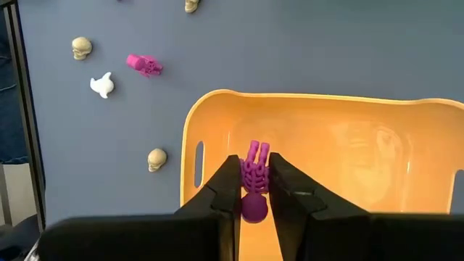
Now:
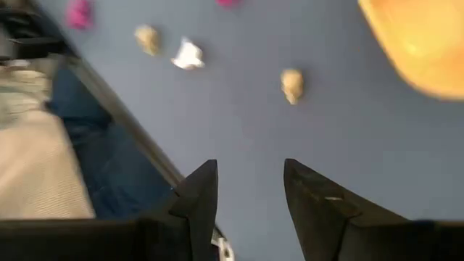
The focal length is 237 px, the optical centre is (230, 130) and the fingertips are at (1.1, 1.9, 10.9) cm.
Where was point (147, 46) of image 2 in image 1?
[75, 52]
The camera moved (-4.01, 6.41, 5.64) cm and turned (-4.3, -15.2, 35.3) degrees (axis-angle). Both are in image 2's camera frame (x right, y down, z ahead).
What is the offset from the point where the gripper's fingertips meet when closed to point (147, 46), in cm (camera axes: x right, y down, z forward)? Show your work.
Match in image 1: (75, 52)
Lens distortion: small
Without the rotation = (75, 52) rotated by (4.3, 15.2, -35.3) degrees = (130, 120)
Disparity in y = 120 - 46 = 74 px
Pixels from centre = 120 - 130 = -10 px
Depth = (focal length × move down - pixels from centre × move ahead) / disparity = (237 × 6.41 - (-10) × 5.64) / 74 = (1519.17 - (-56.4)) / 74 = 1575.57 / 74 = 21.3 cm
Right of the camera = (x - centre x) × depth / focal length = (147 - 230) × 21.3 / 237 = -7.5 cm
Down from the camera = (y - centre y) × depth / focal length = (46 - 130) × 21.3 / 237 = -7.5 cm
Offset = (right, down, depth) - fingertips = (-7.5, -7.5, 21.3) - (1.1, 1.9, 10.9) = (-8.6, -9.4, 10.4) cm
Would the fingertips close on that exact spot? no
